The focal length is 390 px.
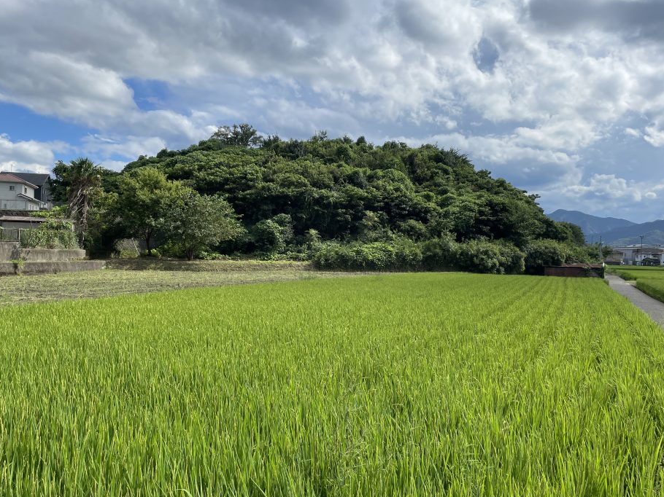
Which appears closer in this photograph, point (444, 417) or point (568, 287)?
point (444, 417)

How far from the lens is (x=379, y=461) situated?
1.47 meters

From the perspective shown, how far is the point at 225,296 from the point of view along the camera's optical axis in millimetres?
9715

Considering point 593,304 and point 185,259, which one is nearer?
point 593,304

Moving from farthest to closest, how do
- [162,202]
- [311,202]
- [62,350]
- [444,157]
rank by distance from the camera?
[444,157] → [311,202] → [162,202] → [62,350]

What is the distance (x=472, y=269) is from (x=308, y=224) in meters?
15.8

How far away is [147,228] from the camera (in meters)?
27.0

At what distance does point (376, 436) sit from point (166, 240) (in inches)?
1104

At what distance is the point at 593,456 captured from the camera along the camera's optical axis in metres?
1.64

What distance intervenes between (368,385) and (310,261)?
27.2 metres

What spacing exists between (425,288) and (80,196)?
77.1 feet

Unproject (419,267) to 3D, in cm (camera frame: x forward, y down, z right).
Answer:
(3284, 159, 749)

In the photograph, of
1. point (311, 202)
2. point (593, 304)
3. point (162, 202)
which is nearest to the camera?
point (593, 304)

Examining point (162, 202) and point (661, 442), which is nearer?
point (661, 442)

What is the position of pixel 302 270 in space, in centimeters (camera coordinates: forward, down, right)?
(2712, 156, -203)

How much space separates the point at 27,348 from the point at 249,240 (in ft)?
96.2

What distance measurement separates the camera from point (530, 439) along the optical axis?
1744 mm

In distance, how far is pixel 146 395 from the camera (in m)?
2.49

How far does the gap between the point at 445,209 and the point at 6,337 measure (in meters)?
39.0

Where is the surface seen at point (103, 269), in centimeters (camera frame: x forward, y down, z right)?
(2158, 114, -1243)

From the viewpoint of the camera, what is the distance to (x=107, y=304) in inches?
305

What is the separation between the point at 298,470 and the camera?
1.45 metres

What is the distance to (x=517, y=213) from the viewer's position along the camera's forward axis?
41.1 metres
